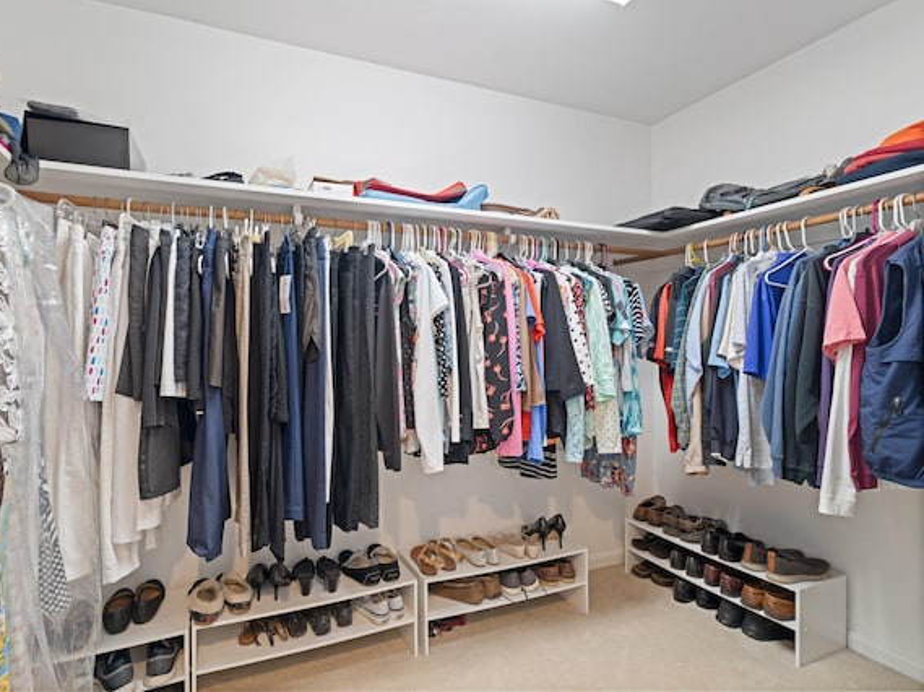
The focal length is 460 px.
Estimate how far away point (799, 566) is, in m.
1.86
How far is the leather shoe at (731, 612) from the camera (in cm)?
202.3
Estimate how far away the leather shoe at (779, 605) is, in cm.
184.0
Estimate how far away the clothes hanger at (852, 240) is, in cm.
147.9
